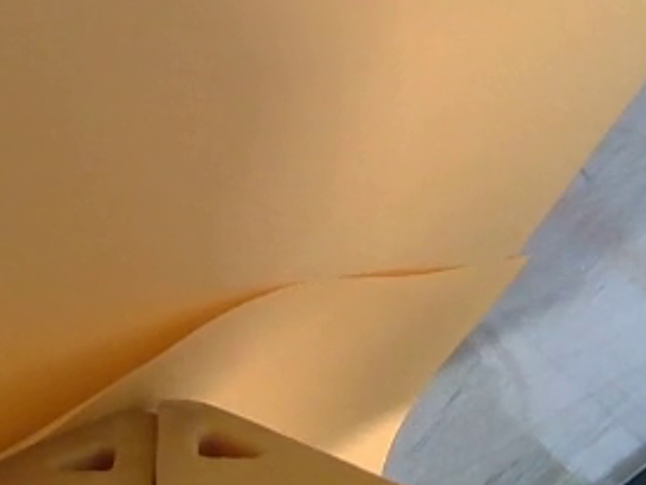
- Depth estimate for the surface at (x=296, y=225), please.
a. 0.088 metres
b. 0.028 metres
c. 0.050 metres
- a
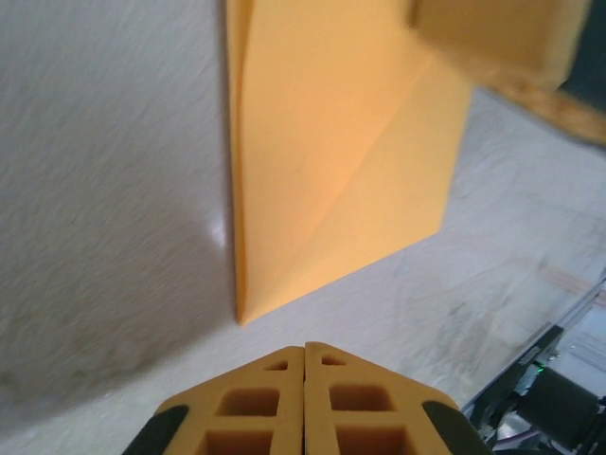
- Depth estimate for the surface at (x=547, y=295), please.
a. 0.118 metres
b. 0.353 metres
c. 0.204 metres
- b
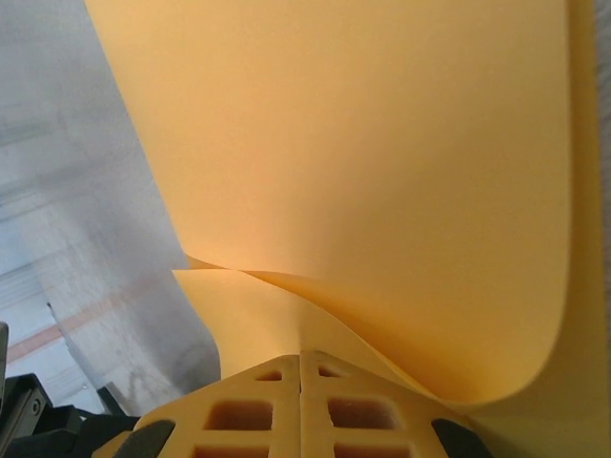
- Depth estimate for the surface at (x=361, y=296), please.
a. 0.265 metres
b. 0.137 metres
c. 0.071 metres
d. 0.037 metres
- c
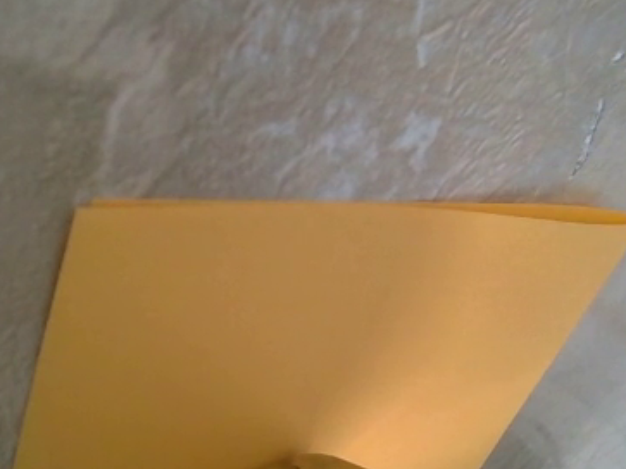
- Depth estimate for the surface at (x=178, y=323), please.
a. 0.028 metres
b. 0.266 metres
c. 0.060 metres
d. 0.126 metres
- c
